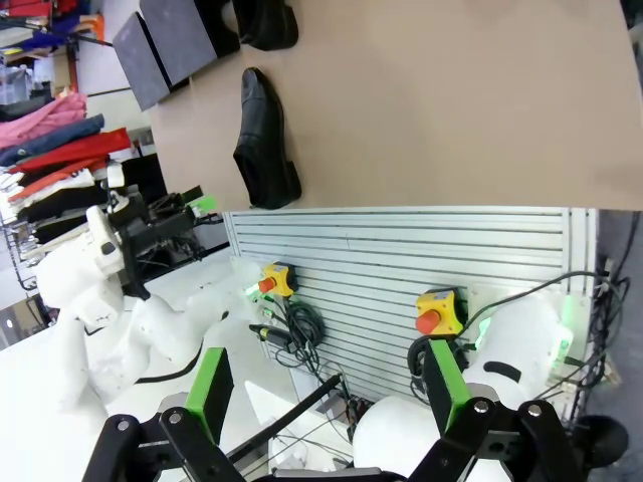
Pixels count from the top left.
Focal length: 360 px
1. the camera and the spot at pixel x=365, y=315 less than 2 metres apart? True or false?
True.
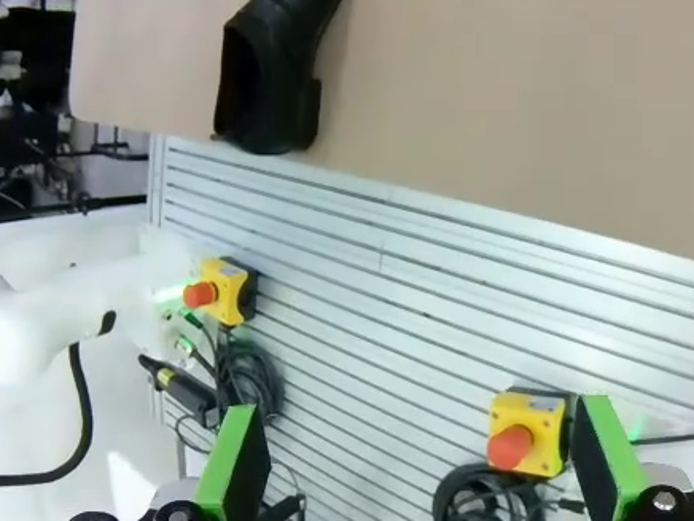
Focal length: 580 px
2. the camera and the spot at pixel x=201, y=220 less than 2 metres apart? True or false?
True.
